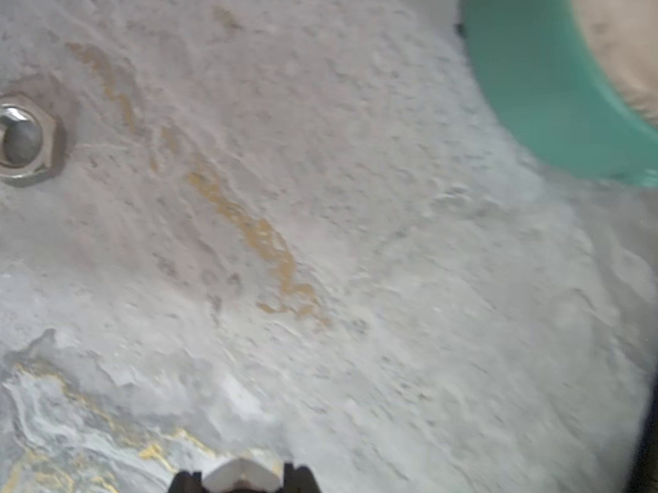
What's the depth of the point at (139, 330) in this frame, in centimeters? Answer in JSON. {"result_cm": 13.1}
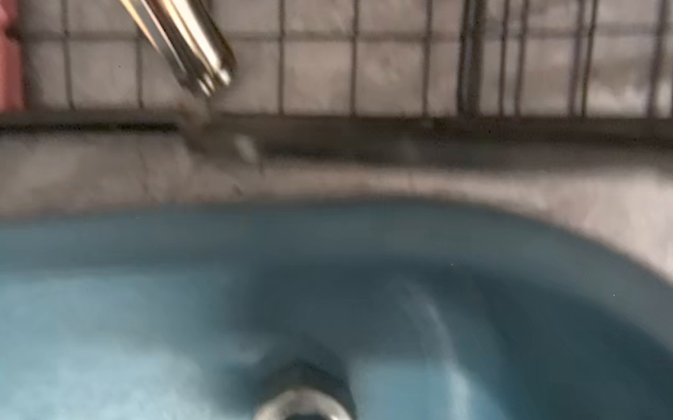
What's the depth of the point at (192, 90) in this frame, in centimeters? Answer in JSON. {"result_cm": 10.8}
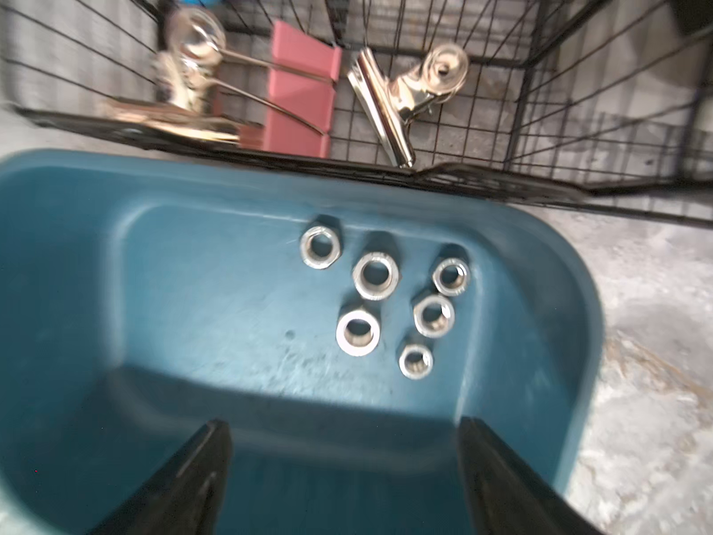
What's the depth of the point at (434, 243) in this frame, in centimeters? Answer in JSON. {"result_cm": 16.8}
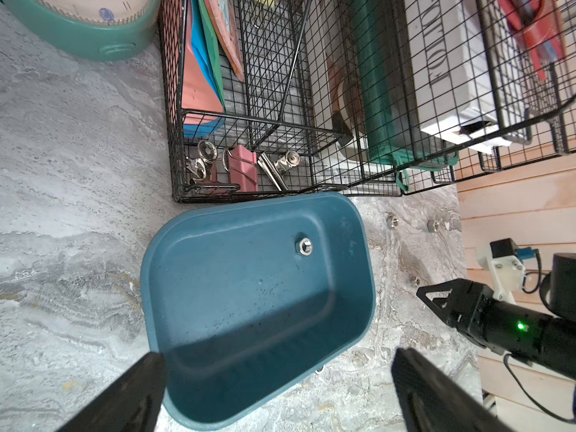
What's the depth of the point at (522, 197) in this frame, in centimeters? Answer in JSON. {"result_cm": 54.2}
